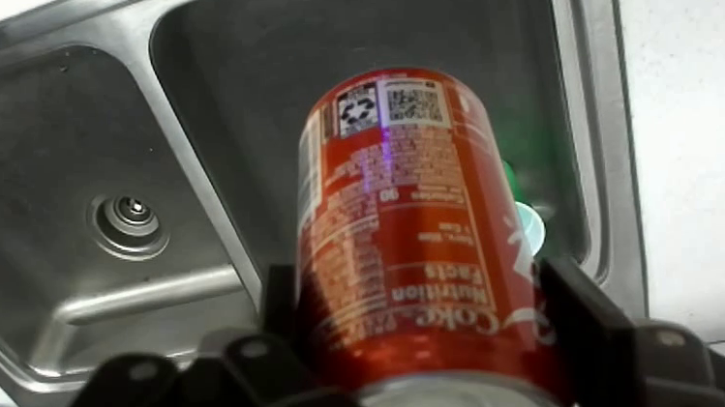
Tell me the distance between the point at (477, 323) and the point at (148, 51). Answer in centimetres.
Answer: about 57.6 centimeters
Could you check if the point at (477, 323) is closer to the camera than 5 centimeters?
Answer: no
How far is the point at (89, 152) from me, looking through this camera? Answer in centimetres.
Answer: about 85.3 centimeters
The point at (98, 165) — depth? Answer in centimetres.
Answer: about 86.6 centimeters
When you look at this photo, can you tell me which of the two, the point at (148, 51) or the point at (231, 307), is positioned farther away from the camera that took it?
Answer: the point at (231, 307)
